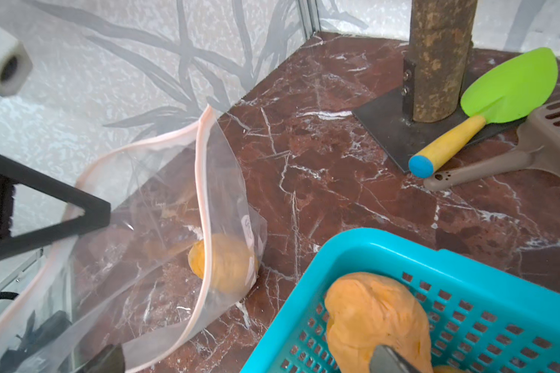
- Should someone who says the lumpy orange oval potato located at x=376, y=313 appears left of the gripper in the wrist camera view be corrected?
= yes
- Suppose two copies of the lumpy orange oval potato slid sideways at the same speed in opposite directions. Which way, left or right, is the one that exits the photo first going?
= right
